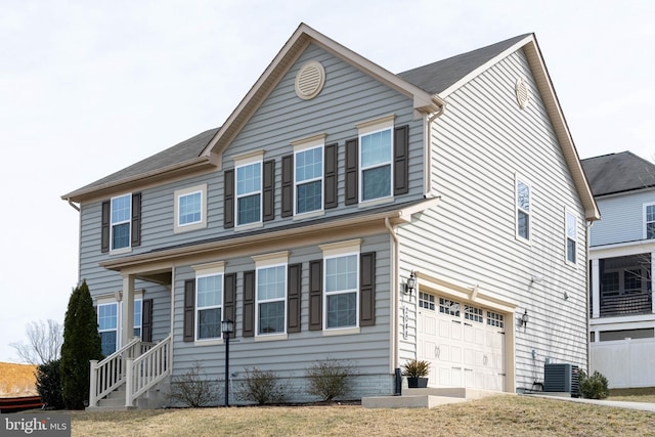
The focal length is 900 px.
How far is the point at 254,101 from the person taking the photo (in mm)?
21906

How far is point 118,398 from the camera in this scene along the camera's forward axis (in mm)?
20812

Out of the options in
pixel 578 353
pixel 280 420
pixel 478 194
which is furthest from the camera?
pixel 578 353

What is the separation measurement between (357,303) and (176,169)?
774cm

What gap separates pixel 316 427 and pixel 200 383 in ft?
22.0

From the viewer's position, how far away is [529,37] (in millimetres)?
23312

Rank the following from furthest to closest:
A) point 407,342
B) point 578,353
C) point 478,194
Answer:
1. point 578,353
2. point 478,194
3. point 407,342

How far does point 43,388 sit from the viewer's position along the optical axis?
2350 cm

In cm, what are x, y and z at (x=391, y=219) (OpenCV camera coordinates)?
(124, 2, 1748)

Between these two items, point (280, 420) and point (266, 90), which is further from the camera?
point (266, 90)

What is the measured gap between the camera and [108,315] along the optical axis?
82.5 ft

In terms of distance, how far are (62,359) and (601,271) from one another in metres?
24.4

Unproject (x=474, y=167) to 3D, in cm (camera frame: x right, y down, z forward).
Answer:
(342, -119, 2103)

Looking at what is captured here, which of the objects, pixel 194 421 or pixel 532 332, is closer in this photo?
pixel 194 421

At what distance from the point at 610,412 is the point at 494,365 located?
23.1ft

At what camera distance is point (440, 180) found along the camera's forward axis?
63.7 feet

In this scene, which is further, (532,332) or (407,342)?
(532,332)

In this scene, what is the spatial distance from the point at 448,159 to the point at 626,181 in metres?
18.1

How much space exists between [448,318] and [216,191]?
22.5ft

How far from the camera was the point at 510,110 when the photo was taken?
23047 millimetres

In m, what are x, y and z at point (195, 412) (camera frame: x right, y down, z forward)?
(-2.52, 3.73, 17.31)

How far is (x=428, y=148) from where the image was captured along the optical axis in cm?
1873

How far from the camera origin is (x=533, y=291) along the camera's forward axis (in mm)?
23312
